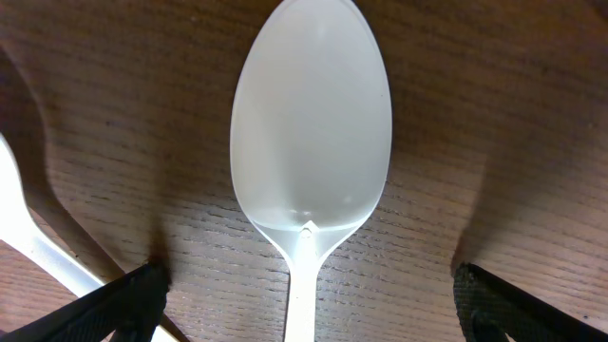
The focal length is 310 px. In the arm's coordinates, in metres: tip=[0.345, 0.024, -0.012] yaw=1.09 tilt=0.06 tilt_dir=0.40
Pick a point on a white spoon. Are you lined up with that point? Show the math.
White spoon: pixel (311, 127)
Spot straight below the gripper: (303, 280)
Gap right in the image ≈ 0.000 m
Gap up in the image ≈ 0.051 m
Image right, in the arm's axes = (cos(yaw), sin(yaw)) = (cos(1.09), sin(1.09)) = (0.462, 0.887)
Image up, in the arm's axes = (-sin(yaw), cos(yaw)) = (-0.887, 0.462)
Move = gap right × image right + gap up × image up = 0.000 × (0.462, 0.887) + 0.051 × (-0.887, 0.462) = (-0.045, 0.024) m
New position = tip + move = (0.345, 0.024) + (-0.045, 0.024) = (0.300, 0.048) m
Length of the move = √((-0.045)² + 0.024²) = 0.051 m
Lined up (within 0.02 m)? 0.051 ≥ 0.02, so no
